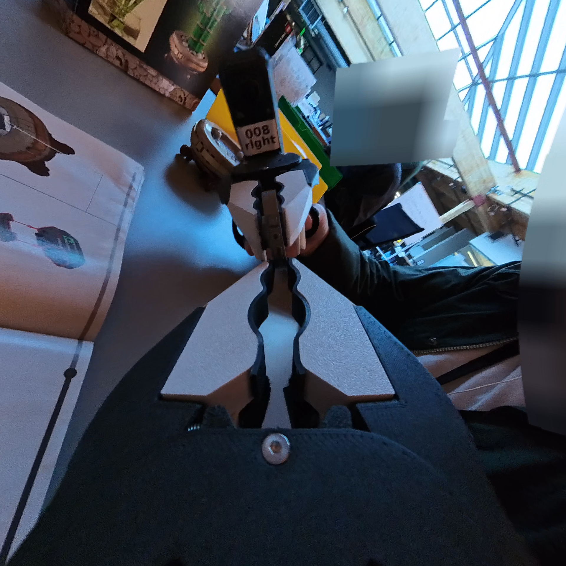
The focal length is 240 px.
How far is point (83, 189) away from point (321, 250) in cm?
25.9

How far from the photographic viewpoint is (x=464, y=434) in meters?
0.06

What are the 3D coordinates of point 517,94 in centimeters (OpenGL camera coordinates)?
(475.8, 382.0, -481.2)

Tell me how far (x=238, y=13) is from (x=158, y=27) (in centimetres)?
12.0

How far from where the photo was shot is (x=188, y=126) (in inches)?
15.60

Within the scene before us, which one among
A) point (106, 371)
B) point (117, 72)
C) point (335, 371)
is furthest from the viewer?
point (117, 72)

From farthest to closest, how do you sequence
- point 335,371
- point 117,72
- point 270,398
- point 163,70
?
point 163,70, point 117,72, point 270,398, point 335,371

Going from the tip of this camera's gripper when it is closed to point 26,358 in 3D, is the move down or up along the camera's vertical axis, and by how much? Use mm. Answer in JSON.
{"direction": "down", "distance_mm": 50}

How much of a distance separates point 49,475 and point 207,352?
0.10m

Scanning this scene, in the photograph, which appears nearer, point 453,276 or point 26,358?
point 26,358

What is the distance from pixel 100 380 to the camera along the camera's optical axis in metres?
0.13

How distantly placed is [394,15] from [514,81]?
2.74 m

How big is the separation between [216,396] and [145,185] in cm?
25.2

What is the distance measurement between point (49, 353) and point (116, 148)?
0.21 metres

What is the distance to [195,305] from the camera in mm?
208

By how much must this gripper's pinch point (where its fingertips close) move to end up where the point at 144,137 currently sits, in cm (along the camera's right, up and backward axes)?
(-16.5, 15.9, -13.1)

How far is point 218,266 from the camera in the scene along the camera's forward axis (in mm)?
263

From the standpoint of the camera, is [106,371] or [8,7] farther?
[8,7]

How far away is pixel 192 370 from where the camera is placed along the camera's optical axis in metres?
0.07

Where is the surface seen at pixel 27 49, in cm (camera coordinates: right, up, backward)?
(-23.6, 21.6, -21.9)

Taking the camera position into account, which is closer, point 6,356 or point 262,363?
point 262,363

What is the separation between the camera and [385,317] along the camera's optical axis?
1.406 feet

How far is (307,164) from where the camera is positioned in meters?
0.23

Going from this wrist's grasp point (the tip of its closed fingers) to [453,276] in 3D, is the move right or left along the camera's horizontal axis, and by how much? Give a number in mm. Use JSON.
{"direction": "right", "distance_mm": 285}

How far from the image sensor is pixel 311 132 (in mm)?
756

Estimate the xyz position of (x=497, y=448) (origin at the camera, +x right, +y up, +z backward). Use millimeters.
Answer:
(214, -165, -237)

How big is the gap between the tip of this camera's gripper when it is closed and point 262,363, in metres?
0.09
